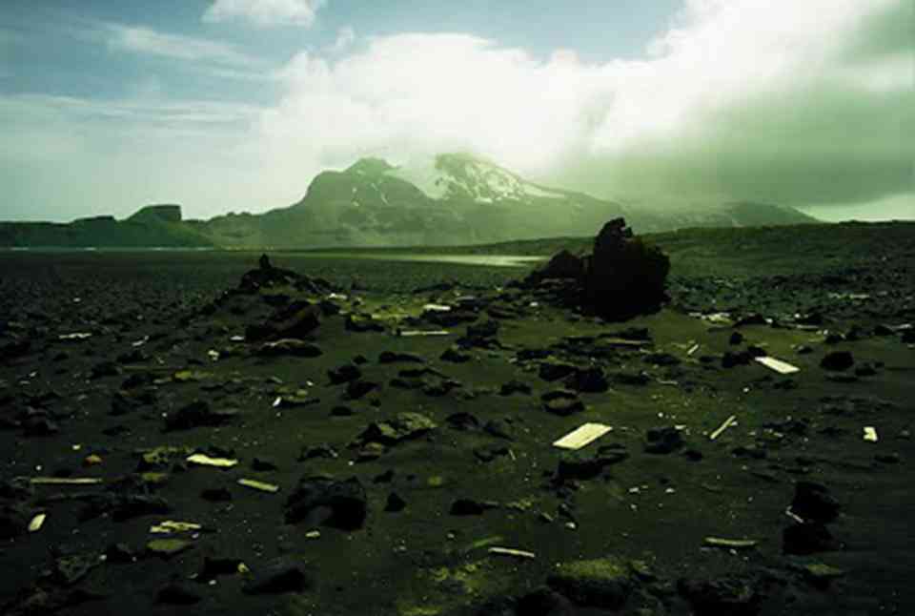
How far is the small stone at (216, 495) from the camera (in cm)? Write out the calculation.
Endpoints: (200, 495), (231, 494)
True size ≈ 34.5 cm
Apparent size = sqrt((231 - 200)^2 + (495 - 494)^2) = 31 px
Focal length ≈ 650 px
Depth = focal length * true size / apparent size = 650 * 34.5 / 31 = 723.4 cm
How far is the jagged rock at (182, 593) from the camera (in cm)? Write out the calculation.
Endpoints: (157, 597), (201, 597)
True size ≈ 35.4 cm
Apparent size = 201 - 157 = 44 px
Depth = focal length * true size / apparent size = 650 * 35.4 / 44 = 523.0 cm
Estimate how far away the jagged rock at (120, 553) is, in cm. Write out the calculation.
Endpoints: (104, 553), (136, 554)
True size ≈ 29.5 cm
Apparent size = sqrt((136 - 104)^2 + (554 - 553)^2) = 32 px
Depth = focal length * true size / apparent size = 650 * 29.5 / 32 = 599.2 cm
